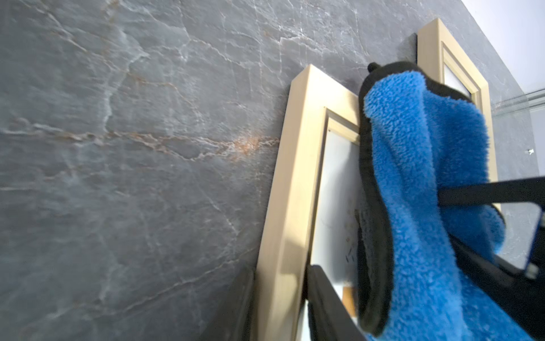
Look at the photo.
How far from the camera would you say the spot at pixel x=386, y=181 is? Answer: approx. 10.1 centimetres
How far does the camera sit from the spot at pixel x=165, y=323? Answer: approx. 8.0 centimetres
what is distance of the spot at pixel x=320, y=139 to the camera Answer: approx. 10.4 centimetres
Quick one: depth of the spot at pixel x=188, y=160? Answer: approx. 9.2 centimetres
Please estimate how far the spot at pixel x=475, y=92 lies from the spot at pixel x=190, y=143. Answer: approx. 35.7 centimetres
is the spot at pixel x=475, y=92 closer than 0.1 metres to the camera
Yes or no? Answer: no
